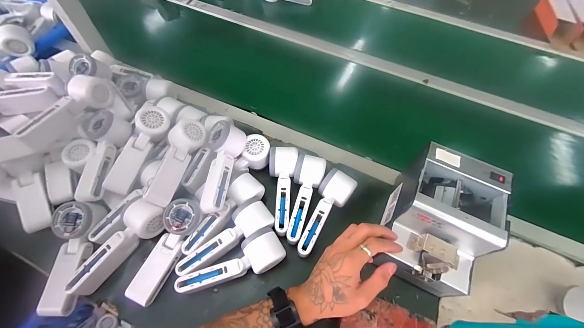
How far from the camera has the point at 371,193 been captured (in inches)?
19.69

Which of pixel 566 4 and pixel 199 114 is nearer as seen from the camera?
pixel 199 114

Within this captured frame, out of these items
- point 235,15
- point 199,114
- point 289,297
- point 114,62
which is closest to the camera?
point 289,297

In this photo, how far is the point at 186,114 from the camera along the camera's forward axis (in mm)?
520

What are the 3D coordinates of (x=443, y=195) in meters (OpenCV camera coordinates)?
(0.225, 0.046, 0.386)

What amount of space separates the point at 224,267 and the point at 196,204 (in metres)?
0.111

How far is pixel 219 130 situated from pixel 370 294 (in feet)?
1.158

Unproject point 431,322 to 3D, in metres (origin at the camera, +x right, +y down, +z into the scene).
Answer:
(0.198, 0.226, 0.370)

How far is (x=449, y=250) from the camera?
362 millimetres

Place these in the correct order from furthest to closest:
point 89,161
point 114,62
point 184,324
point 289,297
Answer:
point 114,62, point 89,161, point 184,324, point 289,297

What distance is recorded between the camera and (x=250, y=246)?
1.332 feet

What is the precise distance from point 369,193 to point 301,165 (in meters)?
0.144

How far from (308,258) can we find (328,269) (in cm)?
10.5

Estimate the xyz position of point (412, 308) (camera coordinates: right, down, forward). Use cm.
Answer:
(19.3, 23.1, 41.5)

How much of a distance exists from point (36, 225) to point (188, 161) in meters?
0.259

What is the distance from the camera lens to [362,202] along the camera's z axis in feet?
1.654

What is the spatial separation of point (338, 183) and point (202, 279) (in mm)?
265

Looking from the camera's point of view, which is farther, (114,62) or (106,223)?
(114,62)

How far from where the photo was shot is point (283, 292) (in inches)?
14.89

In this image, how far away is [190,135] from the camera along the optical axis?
467mm

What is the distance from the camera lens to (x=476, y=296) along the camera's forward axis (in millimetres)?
429

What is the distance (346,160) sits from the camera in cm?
54.7
